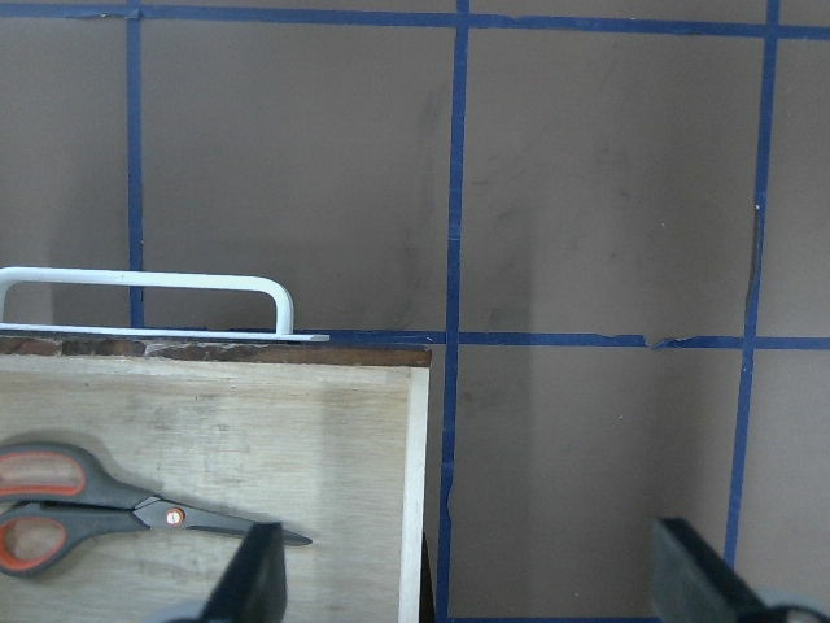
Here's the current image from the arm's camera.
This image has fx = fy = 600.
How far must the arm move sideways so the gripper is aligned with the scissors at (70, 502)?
21.8 cm to the left to line up with the scissors at (70, 502).

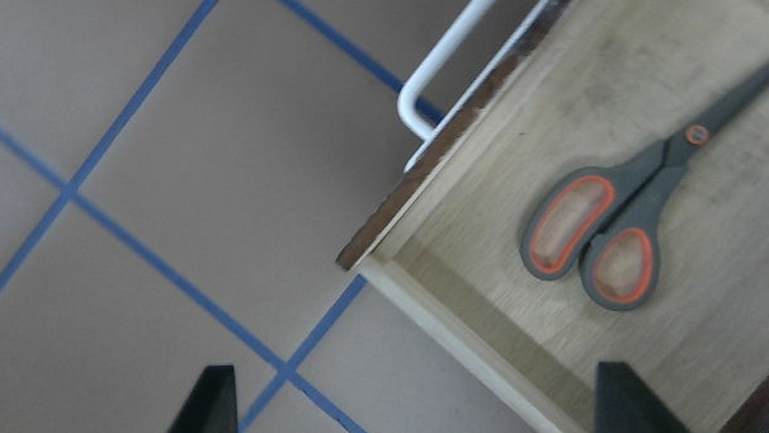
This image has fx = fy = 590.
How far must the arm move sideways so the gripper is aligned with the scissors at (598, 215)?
12.2 cm to the right to line up with the scissors at (598, 215).

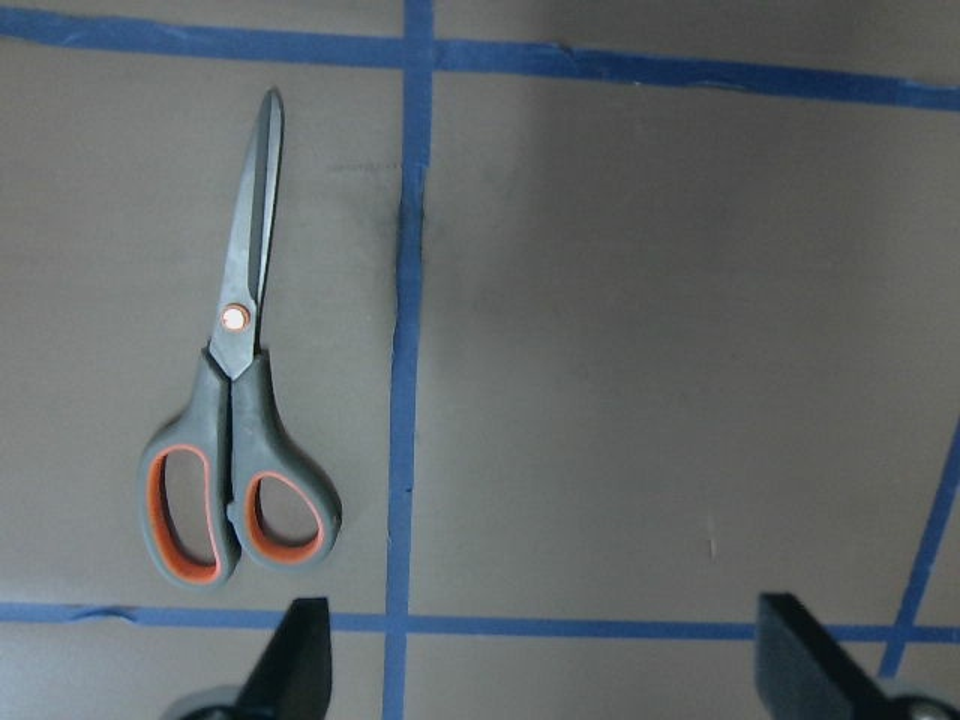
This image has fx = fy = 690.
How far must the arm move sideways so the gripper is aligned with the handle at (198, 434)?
12.5 cm to the left to line up with the handle at (198, 434).

